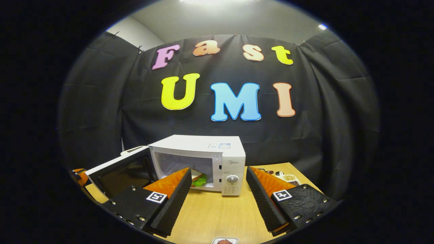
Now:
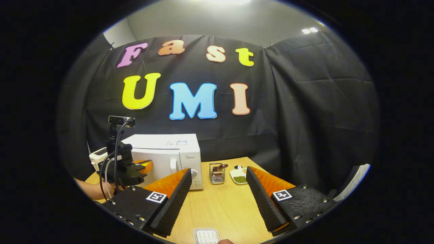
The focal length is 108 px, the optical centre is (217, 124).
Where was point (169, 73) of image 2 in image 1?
[208, 73]
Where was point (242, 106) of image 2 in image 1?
[287, 107]
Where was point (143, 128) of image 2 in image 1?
[184, 129]
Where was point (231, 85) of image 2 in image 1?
[274, 85]
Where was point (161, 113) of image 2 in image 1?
[202, 114]
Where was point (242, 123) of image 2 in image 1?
[286, 125]
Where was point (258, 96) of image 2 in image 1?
[302, 96]
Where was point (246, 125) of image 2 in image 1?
[291, 128]
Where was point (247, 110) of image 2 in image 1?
[292, 112]
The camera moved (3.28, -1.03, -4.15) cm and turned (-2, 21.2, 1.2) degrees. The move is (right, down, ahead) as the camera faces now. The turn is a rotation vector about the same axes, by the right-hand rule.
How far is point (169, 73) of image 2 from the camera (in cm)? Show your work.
In image 1: (208, 73)
Lens distortion: too large to triangulate
Depth ≈ 68.0 cm
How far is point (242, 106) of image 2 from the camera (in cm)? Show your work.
In image 1: (287, 107)
Lens distortion: too large to triangulate
Depth ≈ 84.4 cm
